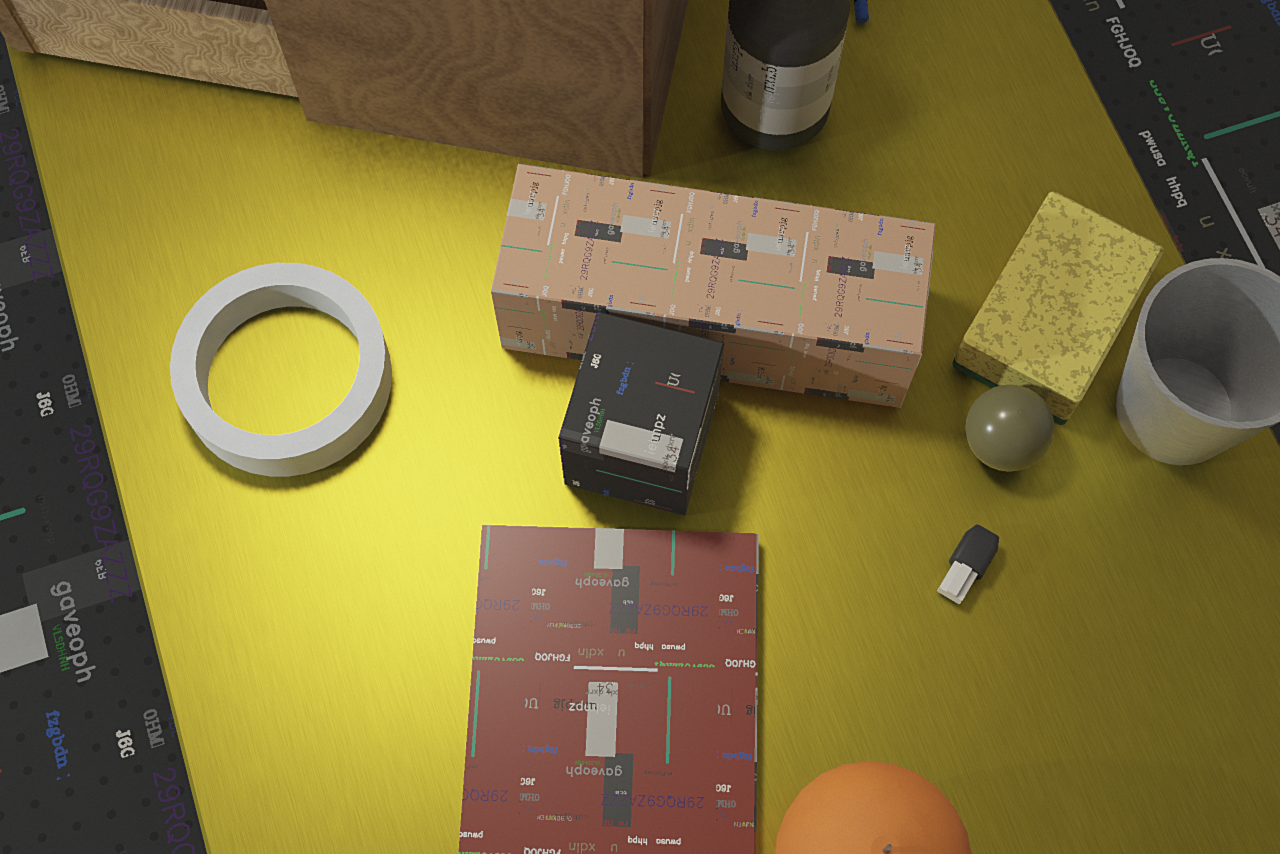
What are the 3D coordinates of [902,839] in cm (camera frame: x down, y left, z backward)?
(16.0, -10.2, -64.3)

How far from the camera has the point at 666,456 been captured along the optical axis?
709mm

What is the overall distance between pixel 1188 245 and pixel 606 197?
45.56 inches

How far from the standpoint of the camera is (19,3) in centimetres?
80.9

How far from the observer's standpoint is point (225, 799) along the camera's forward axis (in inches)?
28.34

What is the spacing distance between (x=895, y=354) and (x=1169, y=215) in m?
1.14

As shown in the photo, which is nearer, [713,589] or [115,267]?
[713,589]

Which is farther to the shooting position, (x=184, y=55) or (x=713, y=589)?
(x=184, y=55)

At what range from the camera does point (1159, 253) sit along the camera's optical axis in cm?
77.9

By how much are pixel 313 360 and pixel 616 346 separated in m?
0.16

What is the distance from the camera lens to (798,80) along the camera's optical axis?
2.550 ft

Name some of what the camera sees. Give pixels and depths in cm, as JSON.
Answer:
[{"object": "plug", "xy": [969, 562], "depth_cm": 74.6}, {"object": "box", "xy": [718, 280], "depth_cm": 73.8}]

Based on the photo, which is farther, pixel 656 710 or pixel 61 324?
pixel 61 324

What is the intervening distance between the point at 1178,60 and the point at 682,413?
131.1 cm

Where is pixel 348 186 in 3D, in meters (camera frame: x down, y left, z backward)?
(-0.120, 0.146, -0.828)

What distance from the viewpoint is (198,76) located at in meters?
0.84

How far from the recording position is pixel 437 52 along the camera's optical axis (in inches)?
29.87

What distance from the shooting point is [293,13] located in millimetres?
752
